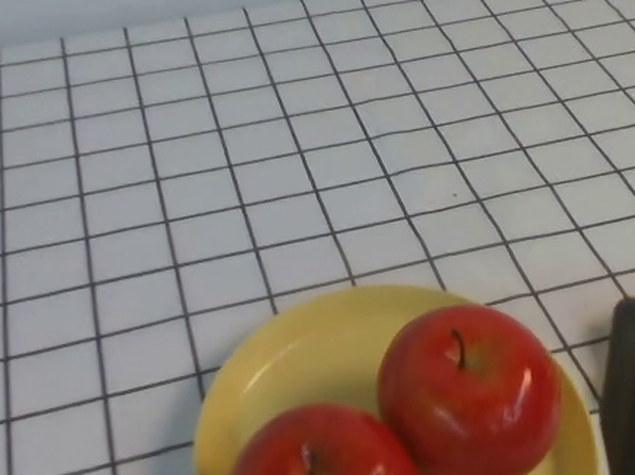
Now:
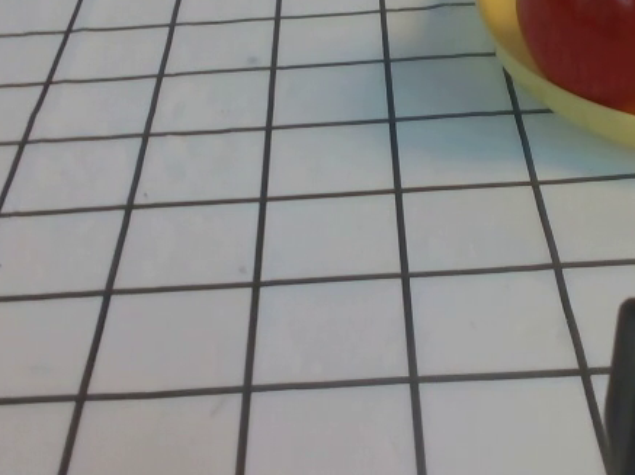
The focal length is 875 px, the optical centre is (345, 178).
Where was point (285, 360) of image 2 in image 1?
out of view
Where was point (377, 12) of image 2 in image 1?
[109, 471]
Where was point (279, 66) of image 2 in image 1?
out of view
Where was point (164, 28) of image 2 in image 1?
out of view
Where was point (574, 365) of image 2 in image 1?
out of view
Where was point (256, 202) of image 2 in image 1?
out of view
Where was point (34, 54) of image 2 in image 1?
out of view
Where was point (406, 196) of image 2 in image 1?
out of view
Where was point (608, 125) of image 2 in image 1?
out of view
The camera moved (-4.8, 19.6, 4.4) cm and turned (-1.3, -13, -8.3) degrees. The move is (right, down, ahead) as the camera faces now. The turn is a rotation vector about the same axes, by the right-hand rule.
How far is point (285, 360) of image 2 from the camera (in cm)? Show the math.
In image 1: out of view, so can't triangulate
Estimated depth ≈ 26.3 cm
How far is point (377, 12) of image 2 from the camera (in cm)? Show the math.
In image 1: (109, 471)
Lens distortion: small
Corrected for the turn = (109, 471) rotated by (1.3, 13, 8.3) degrees = (277, 417)
Shift in y = 417 − 12 = 405 px
Pixels from centre = 417 − 178 = 239 px
Depth = (focal length × move down − pixels from centre × move ahead) / shift = (875 × 19.6 − 239 × 4.4) / 405 = (17150 − 1051.6) / 405 = 16098.4 / 405 = 39.7 cm
